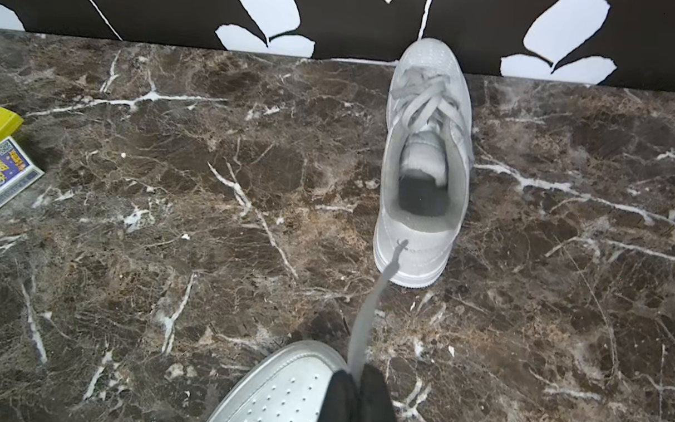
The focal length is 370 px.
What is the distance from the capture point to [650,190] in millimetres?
406

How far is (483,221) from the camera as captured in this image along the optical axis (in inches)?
15.83

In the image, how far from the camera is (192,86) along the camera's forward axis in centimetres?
48.9

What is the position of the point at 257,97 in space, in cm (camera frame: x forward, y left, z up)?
(47.7, 10.3, 13.7)

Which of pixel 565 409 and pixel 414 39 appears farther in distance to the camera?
pixel 414 39

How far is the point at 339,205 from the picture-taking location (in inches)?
16.38

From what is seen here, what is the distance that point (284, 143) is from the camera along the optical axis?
449 mm

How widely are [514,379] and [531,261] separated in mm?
108

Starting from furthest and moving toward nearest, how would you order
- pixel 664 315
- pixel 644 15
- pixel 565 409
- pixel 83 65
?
pixel 83 65, pixel 644 15, pixel 664 315, pixel 565 409

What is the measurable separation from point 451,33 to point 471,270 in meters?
0.27

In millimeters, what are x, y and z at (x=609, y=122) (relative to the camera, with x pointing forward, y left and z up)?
(441, -335, 102)

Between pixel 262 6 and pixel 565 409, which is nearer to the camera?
pixel 565 409

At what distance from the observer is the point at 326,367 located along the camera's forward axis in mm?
312

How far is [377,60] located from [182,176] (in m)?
0.29

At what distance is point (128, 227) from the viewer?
41.8 cm

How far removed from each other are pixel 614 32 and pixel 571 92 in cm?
7.6

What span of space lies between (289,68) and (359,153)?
15.7 cm

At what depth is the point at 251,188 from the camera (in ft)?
1.41

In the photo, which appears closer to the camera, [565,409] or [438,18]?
[565,409]

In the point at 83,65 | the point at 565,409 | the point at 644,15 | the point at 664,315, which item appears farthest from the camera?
the point at 83,65

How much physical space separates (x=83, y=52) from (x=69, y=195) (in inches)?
8.44

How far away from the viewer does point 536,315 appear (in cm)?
36.5

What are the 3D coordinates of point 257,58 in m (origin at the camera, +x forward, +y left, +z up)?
(0.502, 0.109, 0.196)
